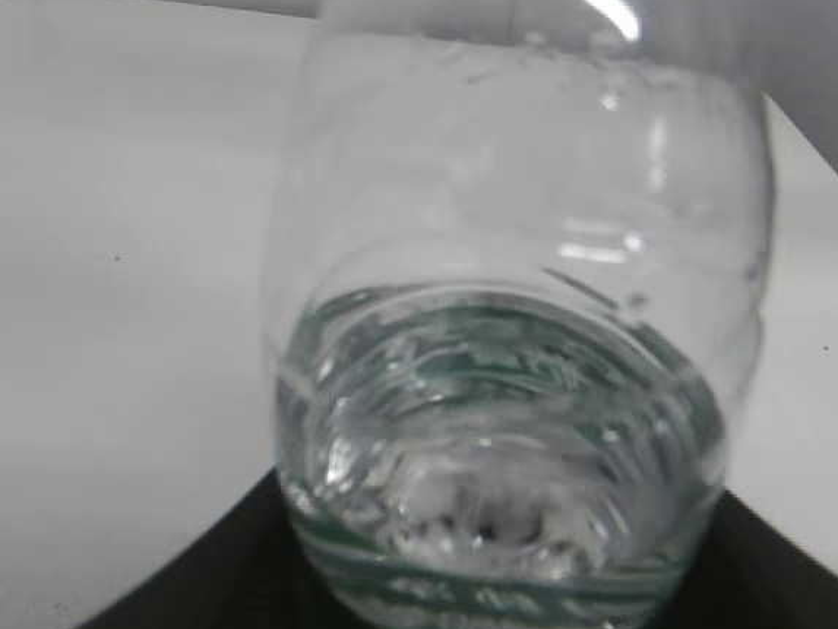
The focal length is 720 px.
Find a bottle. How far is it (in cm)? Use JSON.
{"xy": [518, 247], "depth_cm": 30.8}
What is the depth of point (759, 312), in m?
0.283
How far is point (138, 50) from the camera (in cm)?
47.9
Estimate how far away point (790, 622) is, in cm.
7.3
